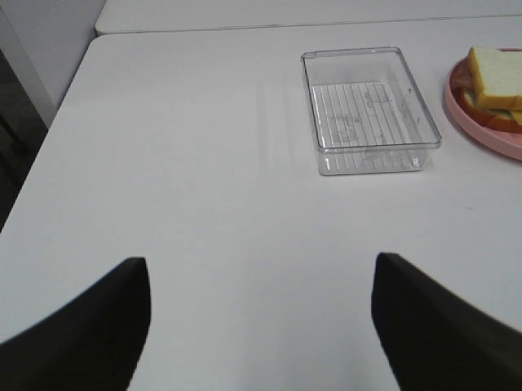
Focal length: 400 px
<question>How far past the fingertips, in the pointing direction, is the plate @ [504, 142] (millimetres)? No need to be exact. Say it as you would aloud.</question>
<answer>Three hundred thirty-nine millimetres.</answer>
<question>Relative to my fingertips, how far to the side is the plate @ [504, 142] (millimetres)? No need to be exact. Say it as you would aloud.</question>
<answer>Right by two hundred eighty-three millimetres.</answer>
